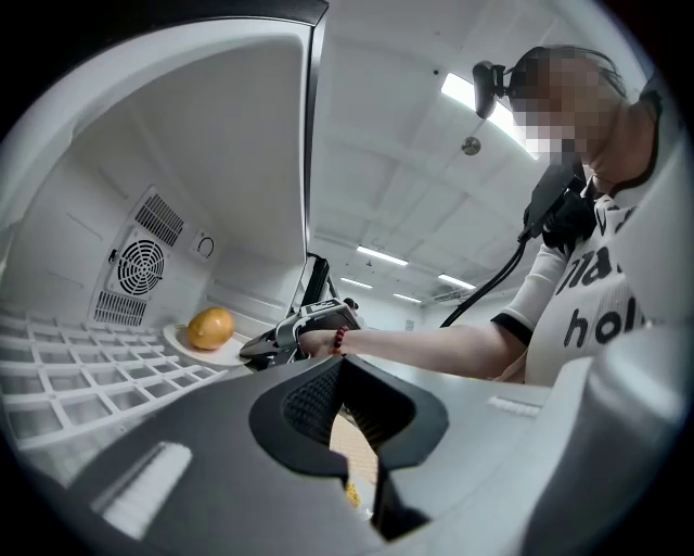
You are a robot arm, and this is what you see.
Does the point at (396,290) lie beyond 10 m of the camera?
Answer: nope
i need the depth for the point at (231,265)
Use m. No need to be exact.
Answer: 0.3 m
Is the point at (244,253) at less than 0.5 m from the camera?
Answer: yep
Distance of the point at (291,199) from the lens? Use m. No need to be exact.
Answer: 0.2 m
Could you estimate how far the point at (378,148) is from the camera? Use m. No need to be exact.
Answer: 2.1 m
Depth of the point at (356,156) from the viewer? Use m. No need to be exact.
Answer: 2.4 m
